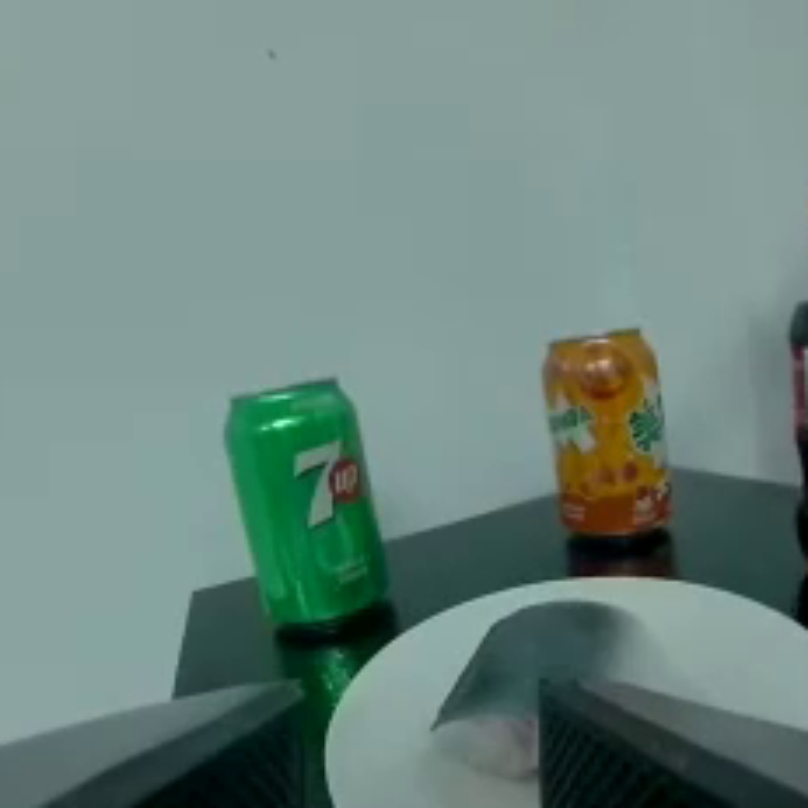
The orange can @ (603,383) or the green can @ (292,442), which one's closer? green can
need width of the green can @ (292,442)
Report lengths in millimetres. 60
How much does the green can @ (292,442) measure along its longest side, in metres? 0.11
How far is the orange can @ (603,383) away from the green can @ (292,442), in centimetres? 16
